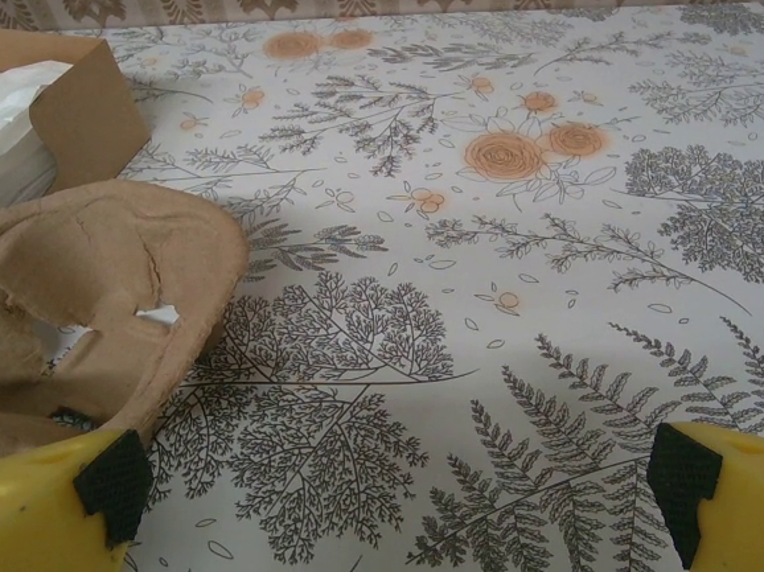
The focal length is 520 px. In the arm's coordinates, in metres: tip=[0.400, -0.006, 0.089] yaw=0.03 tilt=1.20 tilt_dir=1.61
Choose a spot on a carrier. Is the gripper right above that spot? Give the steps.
Carrier: at (89, 282)
Where the gripper would land: (411, 557)
Offset right in the picture ~ -0.124 m
Offset up in the picture ~ 0.096 m
Picture right, in the arm's axes = (cos(yaw), sin(yaw)) = (cos(0.03), sin(0.03)) = (1.000, 0.030)
Picture up, in the arm's axes = (-sin(yaw), cos(yaw)) = (-0.030, 1.000)
Move = offset right * picture right + offset up * picture up = -0.124 * (1.000, 0.030) + 0.096 * (-0.030, 1.000) = (-0.127, 0.092) m
Target = tip + move = (0.400, -0.006) + (-0.127, 0.092) = (0.273, 0.086) m
Length of the move = sqrt((-0.127)**2 + 0.092**2) = 0.157 m
Lined up (within 0.02 m)? 0.157 >= 0.02, so no
